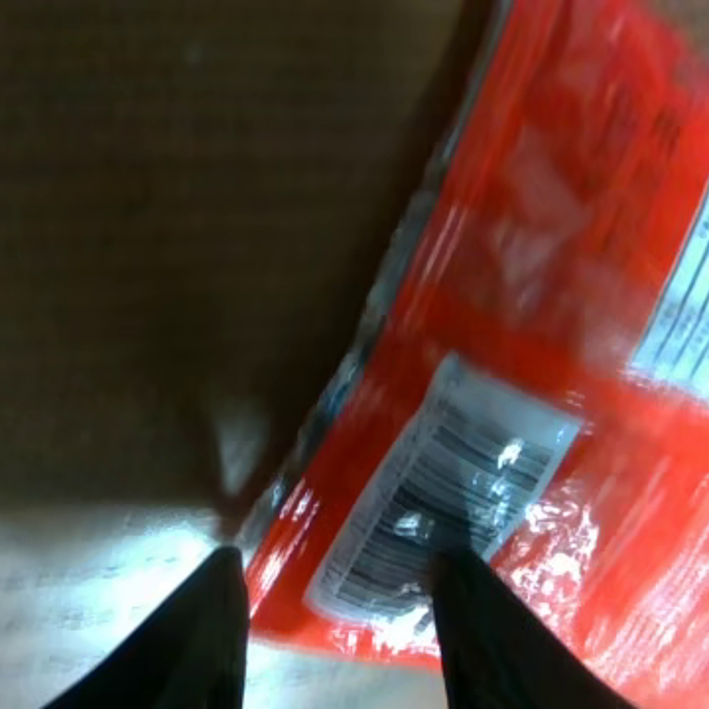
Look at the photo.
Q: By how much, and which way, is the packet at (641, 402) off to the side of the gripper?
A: Roughly 50 millimetres to the right.
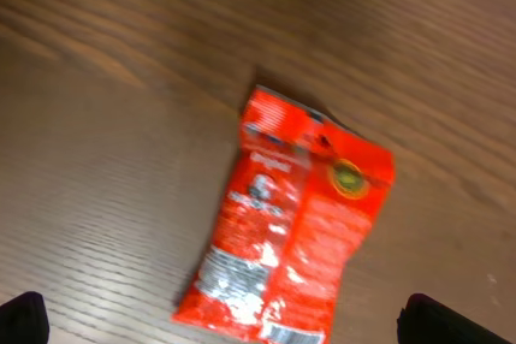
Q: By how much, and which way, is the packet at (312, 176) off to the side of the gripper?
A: Roughly 59 millimetres to the right.
